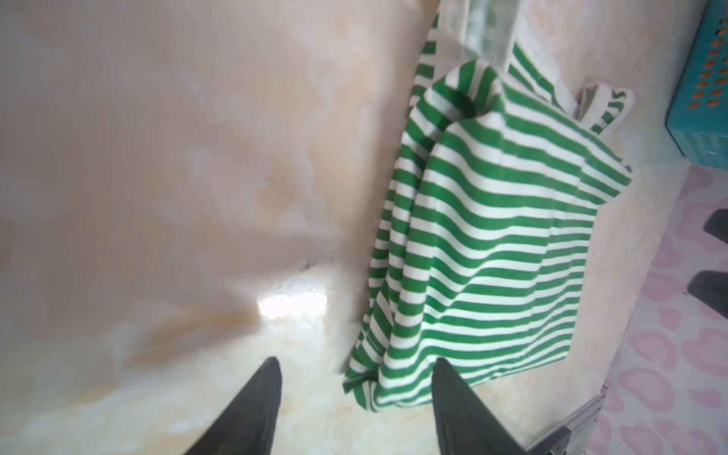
Q1. With respect to the gripper, is the striped cloth at (504, 179) located on the left or on the right?
A1. The answer is right.

Q2. How far from the camera would you say the striped cloth at (504, 179) is? I need it in cm.
A2. 9.7 cm or so.

Q3. in gripper frame, up/down to the striped cloth at (504, 179)? I need it in cm.
A3. Move 5.9 cm up.

